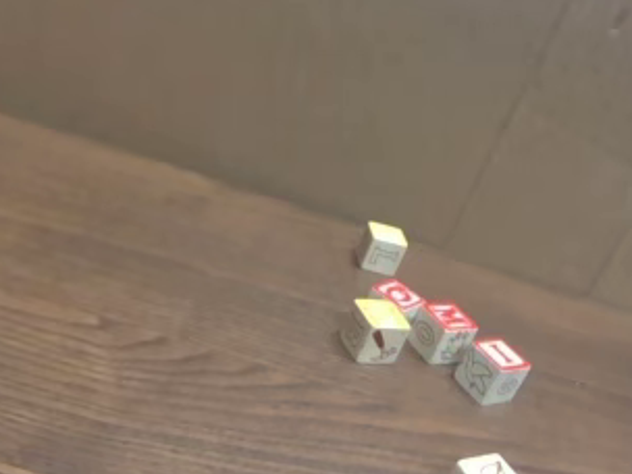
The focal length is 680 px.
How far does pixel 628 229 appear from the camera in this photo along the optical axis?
2.082 feet

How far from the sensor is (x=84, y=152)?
573 millimetres

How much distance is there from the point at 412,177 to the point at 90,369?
364 mm

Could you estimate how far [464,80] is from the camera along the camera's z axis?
58.3 cm

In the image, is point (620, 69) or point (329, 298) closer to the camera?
point (329, 298)

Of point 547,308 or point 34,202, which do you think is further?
point 547,308

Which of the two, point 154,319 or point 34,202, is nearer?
point 154,319

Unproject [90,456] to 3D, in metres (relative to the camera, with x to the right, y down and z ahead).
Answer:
(-0.104, 0.101, 0.297)

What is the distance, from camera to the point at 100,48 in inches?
23.17

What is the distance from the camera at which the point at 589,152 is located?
1.986 ft

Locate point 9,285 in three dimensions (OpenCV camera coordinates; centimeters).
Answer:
(-18.2, 2.9, 38.4)

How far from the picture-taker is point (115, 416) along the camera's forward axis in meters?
0.323

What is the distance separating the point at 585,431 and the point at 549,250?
0.749ft

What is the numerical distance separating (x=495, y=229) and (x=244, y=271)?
0.871ft

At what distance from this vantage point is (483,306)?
0.565m

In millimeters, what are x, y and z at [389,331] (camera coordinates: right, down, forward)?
(45, 60, 427)

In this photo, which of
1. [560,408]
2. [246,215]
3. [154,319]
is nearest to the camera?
[154,319]

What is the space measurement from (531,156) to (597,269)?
13.2 cm

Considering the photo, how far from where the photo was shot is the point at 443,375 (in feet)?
1.495

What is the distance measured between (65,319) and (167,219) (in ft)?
0.518

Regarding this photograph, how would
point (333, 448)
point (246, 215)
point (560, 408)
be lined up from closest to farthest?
point (333, 448) → point (560, 408) → point (246, 215)

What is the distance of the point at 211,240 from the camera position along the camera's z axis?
0.514 metres

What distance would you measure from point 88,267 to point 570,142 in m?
0.416
